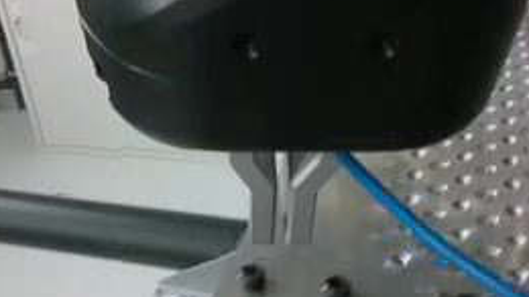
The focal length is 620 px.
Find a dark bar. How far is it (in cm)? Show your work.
Position in the image: (151, 236)
Edge pixels: (15, 244), (21, 193)
Span in pixels = sqrt((21 - 15)**2 + (244 - 193)**2) = 51 px
True span ~ 2.7 cm
Distance = focal length * true span / span in pixels = 620 * 2.7 / 51 = 32.8 cm
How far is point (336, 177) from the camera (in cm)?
28.3
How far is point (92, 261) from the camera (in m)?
1.335
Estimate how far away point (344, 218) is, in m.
0.255
